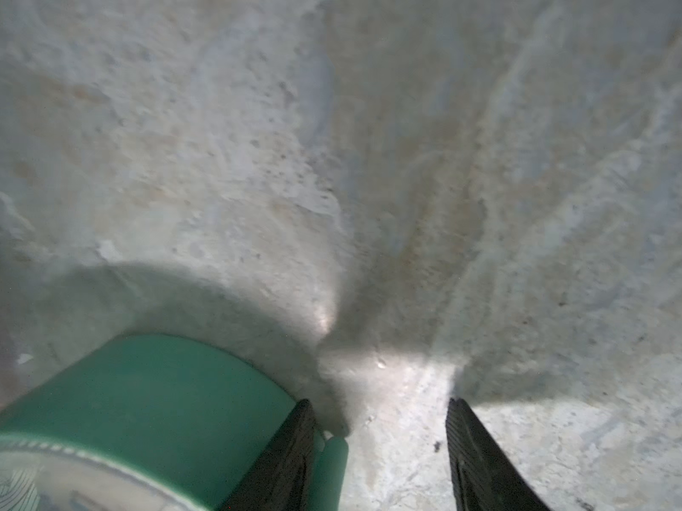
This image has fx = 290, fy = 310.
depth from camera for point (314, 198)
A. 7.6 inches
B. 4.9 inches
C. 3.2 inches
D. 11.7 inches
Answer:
C
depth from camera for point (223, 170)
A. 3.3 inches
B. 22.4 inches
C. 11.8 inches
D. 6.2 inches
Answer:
A
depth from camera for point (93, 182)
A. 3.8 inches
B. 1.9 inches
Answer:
A
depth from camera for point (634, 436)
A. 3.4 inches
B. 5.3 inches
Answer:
A
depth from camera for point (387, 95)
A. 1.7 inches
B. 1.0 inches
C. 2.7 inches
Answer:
C
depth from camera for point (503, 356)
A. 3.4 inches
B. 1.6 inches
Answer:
A
